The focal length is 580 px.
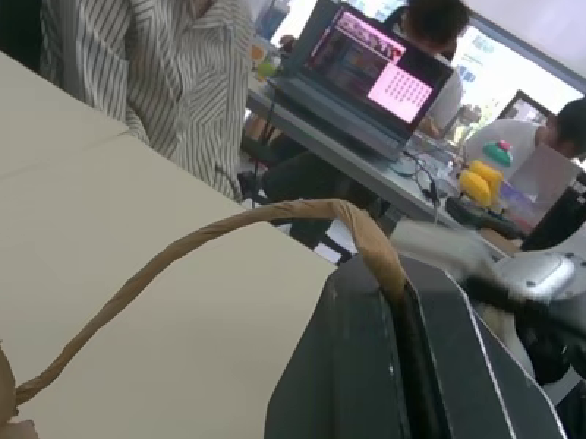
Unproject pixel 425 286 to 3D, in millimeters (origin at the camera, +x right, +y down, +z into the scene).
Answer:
(18, 9, 76)

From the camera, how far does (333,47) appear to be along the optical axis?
1.476m

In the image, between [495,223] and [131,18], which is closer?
[131,18]

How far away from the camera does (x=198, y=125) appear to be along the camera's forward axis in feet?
3.506

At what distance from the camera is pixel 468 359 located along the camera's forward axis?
0.213 feet

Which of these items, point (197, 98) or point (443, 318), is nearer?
point (443, 318)

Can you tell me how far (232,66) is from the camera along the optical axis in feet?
3.596

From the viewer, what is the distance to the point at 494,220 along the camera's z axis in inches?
50.30

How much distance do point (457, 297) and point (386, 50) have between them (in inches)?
56.76

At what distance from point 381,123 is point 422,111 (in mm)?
107

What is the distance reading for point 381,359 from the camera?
0.211ft

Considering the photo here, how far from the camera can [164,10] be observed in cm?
92.4

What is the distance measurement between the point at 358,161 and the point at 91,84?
0.595 metres

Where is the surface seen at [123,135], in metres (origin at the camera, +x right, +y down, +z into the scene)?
(-0.209, -0.104, 0.729)

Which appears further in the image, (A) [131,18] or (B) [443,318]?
(A) [131,18]

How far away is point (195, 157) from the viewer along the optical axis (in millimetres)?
1075

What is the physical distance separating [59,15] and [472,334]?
93.8cm

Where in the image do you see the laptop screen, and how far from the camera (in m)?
(380,70), 1.445 m
